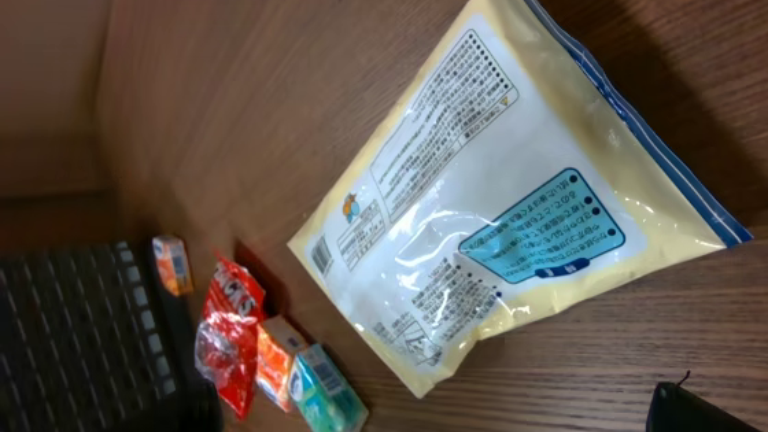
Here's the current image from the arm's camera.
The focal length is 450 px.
Input: To get my fingers lined up with the red snack bag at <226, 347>, which way and how far do I move sideways?
Output: Approximately 205 mm to the left.
Input: How far must the arm move sideways so the gripper is aligned with the barcode at <321, 255>?
Output: Looks like 68 mm to the left.
Input: From the tips of the fingers, how far forward along the approach axis is the barcode at <321, 255>?
Output: Roughly 162 mm.
Input: What's the approach-axis offset to the red snack bag from the fingertips?
Output: About 277 mm along the axis.
